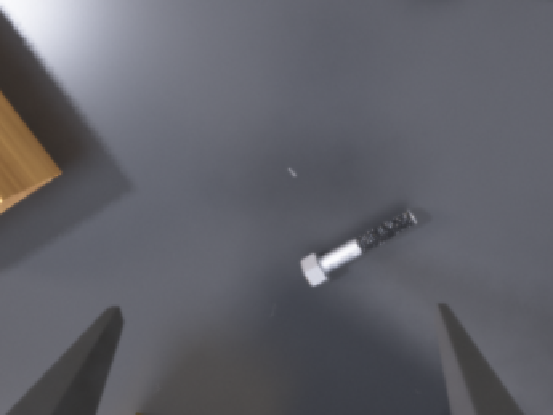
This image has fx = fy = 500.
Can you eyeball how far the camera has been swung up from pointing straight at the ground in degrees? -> 19°
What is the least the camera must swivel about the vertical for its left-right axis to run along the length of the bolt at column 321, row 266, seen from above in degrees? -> 33°
